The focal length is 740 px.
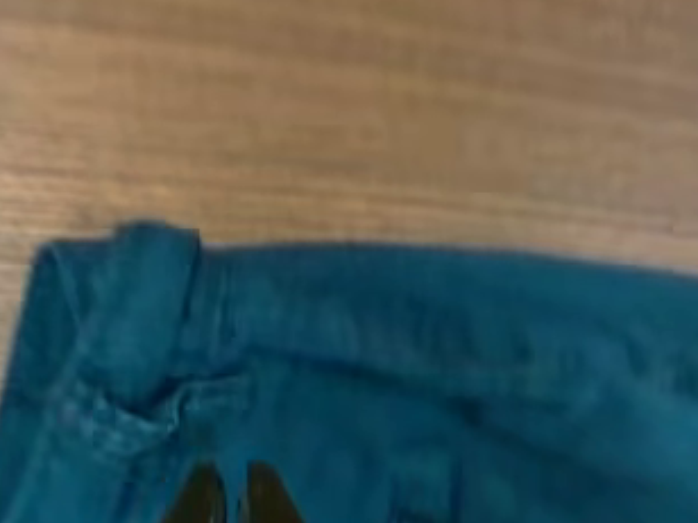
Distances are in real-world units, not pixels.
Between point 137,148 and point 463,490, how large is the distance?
0.462 ft

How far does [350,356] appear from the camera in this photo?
21.9cm

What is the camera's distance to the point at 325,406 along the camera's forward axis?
0.714 feet

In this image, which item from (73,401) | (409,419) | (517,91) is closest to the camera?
(73,401)

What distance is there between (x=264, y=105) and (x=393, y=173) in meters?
0.046

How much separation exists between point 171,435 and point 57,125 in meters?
0.095

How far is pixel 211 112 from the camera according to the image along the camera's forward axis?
0.724ft

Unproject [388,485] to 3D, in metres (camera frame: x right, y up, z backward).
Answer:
(0.011, -0.065, -0.221)

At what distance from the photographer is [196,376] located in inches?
7.97

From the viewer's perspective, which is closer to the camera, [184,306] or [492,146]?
[184,306]

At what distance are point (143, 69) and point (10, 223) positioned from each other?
6.2 centimetres

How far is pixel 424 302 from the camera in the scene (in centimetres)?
23.1

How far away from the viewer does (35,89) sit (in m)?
0.204

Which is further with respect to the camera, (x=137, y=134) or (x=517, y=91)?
(x=517, y=91)

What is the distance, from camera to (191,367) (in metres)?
0.202

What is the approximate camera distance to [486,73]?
25.7 cm

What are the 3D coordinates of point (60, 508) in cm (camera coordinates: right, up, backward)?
(-7.4, -6.4, -18.2)

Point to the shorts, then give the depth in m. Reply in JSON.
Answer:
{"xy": [535, 442], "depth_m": 0.241}
